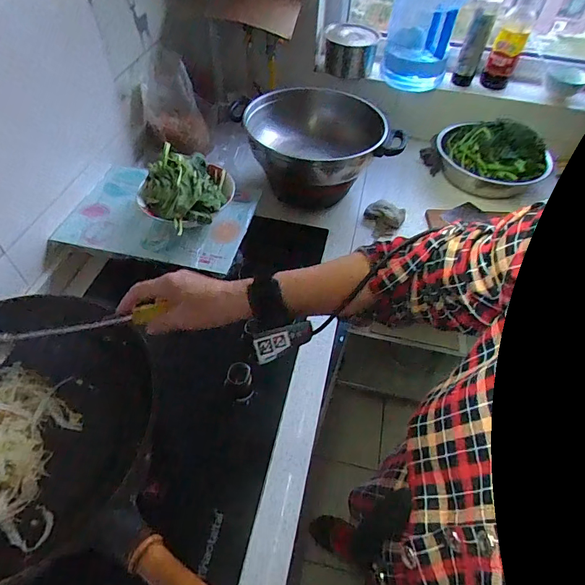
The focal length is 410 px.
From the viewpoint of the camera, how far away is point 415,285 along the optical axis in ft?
1.355

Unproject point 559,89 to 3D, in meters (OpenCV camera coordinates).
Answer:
(0.730, -0.554, 1.107)

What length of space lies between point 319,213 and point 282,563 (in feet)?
2.302

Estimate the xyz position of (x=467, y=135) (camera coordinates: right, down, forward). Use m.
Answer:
(0.455, -0.407, 1.053)

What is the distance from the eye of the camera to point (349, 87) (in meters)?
1.129

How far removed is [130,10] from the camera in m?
0.859

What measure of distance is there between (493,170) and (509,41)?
341 millimetres

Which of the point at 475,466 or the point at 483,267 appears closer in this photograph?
the point at 475,466

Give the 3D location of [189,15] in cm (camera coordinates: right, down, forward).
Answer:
(-26.3, -70.9, 103.6)

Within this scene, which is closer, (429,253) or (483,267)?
(483,267)

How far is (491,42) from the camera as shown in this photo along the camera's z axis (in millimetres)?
1072

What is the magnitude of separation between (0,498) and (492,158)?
1143mm

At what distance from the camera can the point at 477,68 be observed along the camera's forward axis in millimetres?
1110

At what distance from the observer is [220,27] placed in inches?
41.06

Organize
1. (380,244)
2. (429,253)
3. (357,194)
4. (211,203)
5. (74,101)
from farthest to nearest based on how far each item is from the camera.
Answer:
(357,194) → (74,101) → (211,203) → (380,244) → (429,253)

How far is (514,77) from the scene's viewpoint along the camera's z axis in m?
1.093

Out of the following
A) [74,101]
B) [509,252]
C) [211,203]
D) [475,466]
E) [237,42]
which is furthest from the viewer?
[237,42]

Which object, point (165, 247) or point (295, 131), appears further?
point (295, 131)

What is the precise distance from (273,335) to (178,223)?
37.1 cm

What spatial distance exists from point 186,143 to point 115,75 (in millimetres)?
213

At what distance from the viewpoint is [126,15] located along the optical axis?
855 mm

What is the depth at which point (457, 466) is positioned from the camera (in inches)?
11.84

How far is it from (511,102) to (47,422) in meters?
1.294
